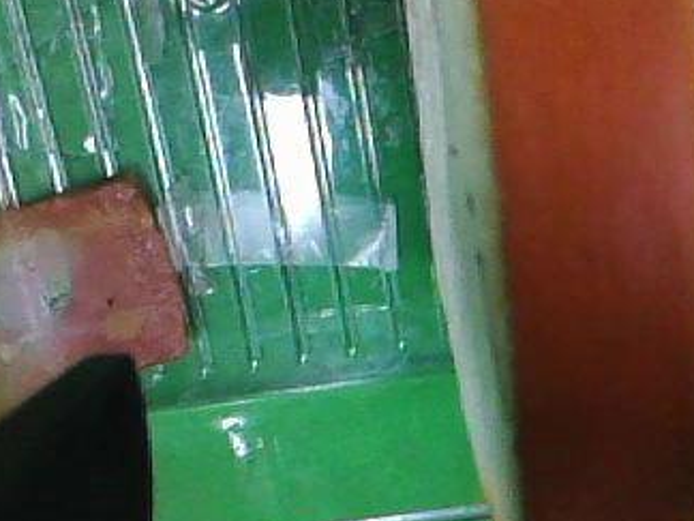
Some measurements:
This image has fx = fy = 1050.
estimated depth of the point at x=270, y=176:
0.226 metres
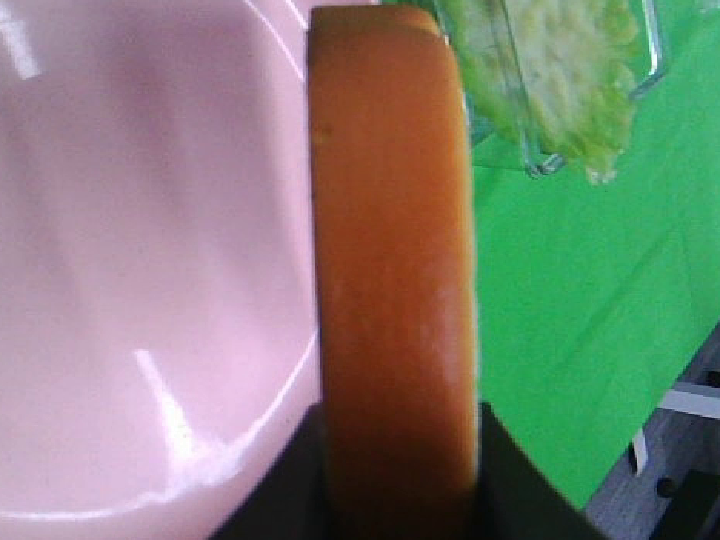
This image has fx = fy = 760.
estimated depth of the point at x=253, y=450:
0.254 metres
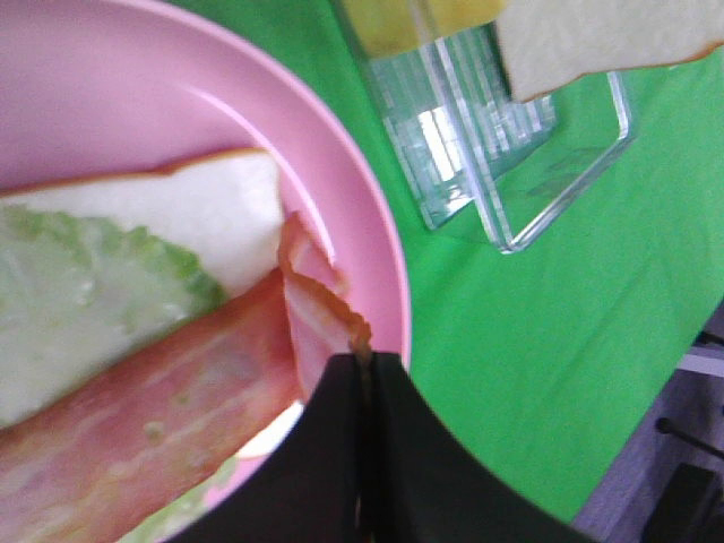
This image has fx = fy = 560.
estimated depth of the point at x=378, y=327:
0.224 metres
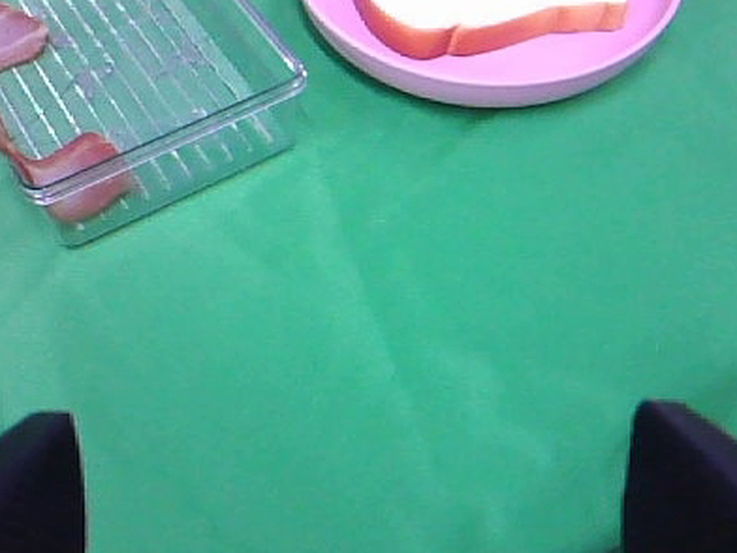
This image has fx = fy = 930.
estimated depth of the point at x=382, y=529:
0.353 metres
